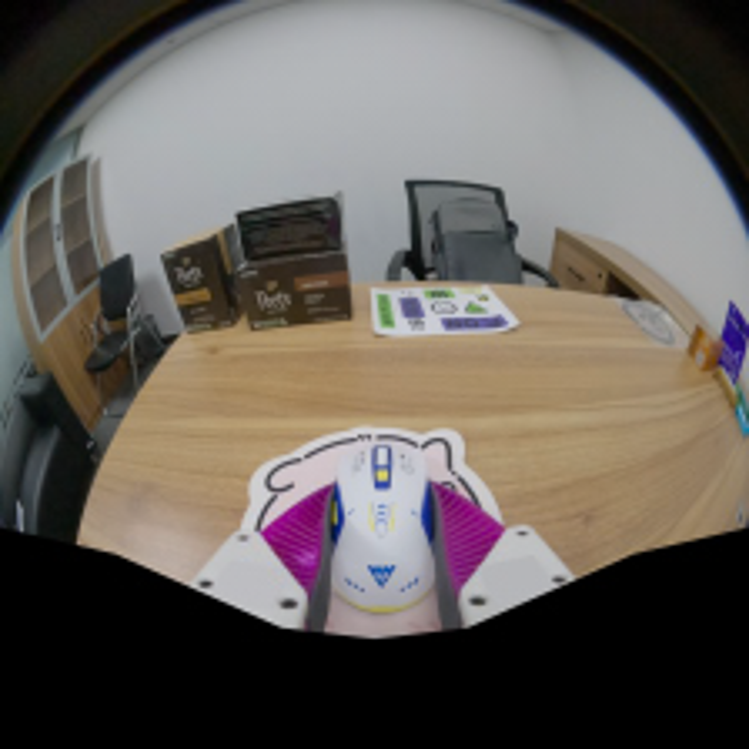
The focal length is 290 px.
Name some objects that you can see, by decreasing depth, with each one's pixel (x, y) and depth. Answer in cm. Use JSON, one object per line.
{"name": "black chair", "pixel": [459, 232], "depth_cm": 91.9}
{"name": "black backpack", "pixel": [473, 235], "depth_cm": 91.8}
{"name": "sticker sheet", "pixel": [396, 312], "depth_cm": 40.8}
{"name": "brown cardboard box", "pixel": [292, 289], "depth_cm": 36.5}
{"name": "brown cardboard box", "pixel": [198, 272], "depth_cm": 34.8}
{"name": "black box", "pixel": [312, 225], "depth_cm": 32.5}
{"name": "pink mouse pad", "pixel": [282, 483], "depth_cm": 21.5}

